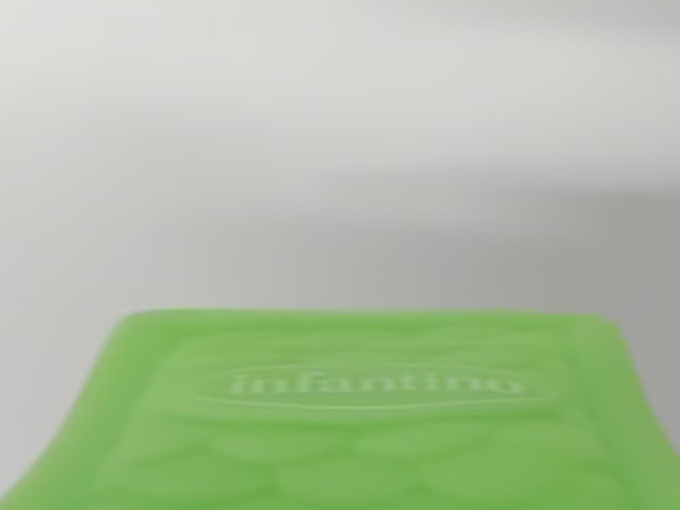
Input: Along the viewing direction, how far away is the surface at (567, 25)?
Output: I'd estimate 17.9 centimetres.
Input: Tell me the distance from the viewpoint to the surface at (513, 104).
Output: The surface at (513, 104) sits about 18.3 centimetres away.
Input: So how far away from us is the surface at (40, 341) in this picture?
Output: I'd say 19.9 centimetres.
